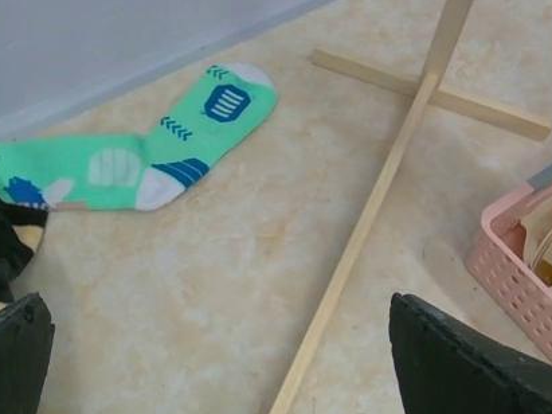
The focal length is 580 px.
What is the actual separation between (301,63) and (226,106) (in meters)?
0.12

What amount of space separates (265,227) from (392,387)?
0.20 meters

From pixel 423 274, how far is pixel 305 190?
147 mm

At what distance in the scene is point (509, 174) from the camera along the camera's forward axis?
0.64m

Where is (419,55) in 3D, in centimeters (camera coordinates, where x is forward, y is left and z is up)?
(72.0, -16.9, 17.9)

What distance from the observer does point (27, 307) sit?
5.01 inches

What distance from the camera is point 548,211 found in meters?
0.57

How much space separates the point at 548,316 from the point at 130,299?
14.55 inches

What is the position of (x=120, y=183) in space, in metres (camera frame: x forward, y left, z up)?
(0.598, 0.164, 0.024)

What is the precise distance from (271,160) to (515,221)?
248mm

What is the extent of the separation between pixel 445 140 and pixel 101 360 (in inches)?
16.88

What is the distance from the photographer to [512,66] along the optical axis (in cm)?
71.4

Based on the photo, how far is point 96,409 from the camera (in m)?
0.50

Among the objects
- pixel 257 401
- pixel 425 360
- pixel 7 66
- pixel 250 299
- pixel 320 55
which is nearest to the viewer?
pixel 425 360

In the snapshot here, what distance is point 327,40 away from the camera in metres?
0.73

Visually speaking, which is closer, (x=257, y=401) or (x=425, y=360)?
(x=425, y=360)

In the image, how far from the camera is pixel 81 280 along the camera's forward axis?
56.1 centimetres

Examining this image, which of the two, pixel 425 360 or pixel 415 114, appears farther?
pixel 415 114

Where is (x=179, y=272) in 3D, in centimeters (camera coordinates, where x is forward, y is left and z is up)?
(56.9, 9.7, -6.5)

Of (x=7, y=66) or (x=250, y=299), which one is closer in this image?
(x=250, y=299)

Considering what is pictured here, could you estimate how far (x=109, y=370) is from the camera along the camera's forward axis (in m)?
0.52

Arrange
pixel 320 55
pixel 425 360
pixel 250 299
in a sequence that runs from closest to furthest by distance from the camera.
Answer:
1. pixel 425 360
2. pixel 250 299
3. pixel 320 55

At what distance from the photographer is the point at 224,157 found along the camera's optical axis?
639mm
